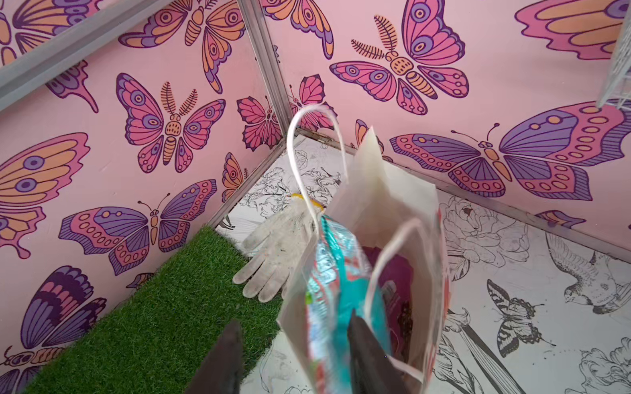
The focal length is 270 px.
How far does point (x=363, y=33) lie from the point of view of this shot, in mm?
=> 449 millimeters
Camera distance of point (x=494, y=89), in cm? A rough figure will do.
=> 40 centimeters
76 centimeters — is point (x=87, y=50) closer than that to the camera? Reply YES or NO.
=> YES
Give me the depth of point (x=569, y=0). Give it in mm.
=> 297 millimeters
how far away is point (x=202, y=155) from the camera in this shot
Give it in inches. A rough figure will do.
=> 23 inches
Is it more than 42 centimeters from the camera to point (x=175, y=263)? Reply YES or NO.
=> YES
